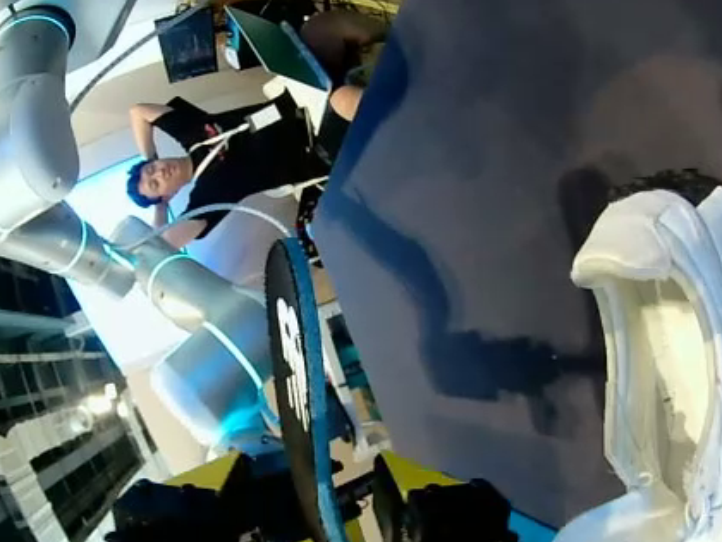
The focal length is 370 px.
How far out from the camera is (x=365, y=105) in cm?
49.2

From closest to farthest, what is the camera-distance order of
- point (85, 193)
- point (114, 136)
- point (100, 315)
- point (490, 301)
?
point (490, 301) → point (85, 193) → point (100, 315) → point (114, 136)

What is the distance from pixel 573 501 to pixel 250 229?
78.33 inches

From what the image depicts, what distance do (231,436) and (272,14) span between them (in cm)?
233.7

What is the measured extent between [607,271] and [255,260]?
206.0cm

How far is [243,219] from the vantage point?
1.989 meters

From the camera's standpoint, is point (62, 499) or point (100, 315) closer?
point (100, 315)

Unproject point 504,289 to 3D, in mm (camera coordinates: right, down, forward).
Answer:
(152, 17, 364)

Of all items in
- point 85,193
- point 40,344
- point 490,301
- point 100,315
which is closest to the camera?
point 490,301

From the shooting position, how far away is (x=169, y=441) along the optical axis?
6.308ft

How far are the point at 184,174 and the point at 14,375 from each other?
16.564 ft

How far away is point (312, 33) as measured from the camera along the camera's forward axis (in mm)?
992

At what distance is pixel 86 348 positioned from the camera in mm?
5121

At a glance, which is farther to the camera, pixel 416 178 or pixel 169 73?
pixel 169 73

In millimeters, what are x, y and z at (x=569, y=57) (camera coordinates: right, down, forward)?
(155, -158, 199)

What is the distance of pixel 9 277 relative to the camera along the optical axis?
3787mm

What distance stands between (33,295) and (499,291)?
22.662 ft

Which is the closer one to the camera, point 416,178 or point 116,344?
point 416,178

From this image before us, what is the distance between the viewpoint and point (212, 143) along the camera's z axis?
4.307 feet

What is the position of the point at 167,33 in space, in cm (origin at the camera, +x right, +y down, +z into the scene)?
(-109.2, -150.3, 164.1)

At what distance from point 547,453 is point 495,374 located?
119mm

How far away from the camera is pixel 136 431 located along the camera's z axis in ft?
17.451

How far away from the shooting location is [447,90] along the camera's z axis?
335 millimetres
